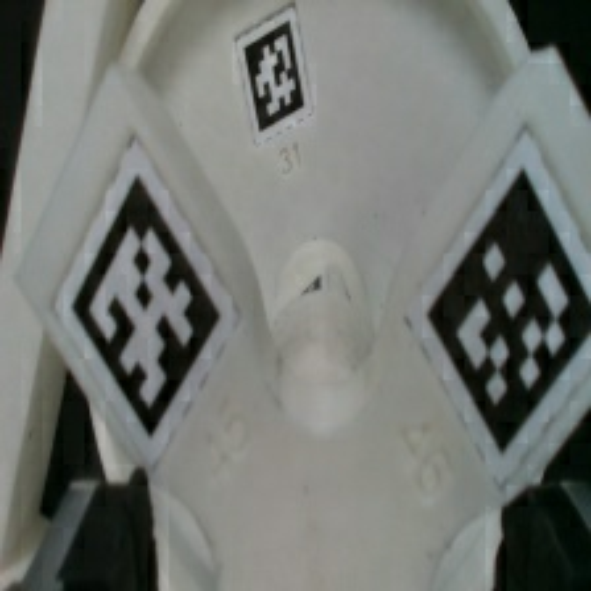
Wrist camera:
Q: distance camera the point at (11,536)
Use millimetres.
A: ~185mm.
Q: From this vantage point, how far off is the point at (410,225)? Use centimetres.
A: ~18.1cm.
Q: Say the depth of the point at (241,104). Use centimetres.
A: ~17.6cm.
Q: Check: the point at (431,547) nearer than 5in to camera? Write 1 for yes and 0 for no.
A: 1
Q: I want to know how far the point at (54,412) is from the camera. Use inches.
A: ~7.7in.
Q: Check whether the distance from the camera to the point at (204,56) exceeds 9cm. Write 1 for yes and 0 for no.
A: 1
